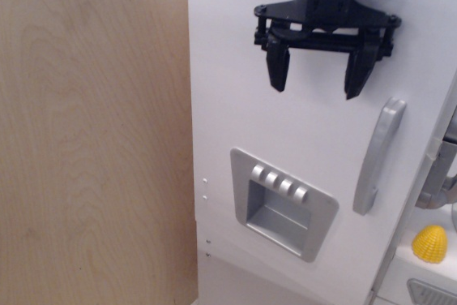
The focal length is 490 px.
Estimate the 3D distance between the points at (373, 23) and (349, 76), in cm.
5.2
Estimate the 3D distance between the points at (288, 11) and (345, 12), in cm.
4.3
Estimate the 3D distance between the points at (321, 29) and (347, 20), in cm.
1.8
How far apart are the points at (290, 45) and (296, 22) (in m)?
0.024
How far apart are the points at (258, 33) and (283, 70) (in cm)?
3.4
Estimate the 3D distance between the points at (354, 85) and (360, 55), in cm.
2.9
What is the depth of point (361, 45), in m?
0.361
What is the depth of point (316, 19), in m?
0.348
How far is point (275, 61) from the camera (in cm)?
37.9
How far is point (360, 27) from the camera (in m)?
0.348
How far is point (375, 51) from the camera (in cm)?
35.4
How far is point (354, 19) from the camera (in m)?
0.351
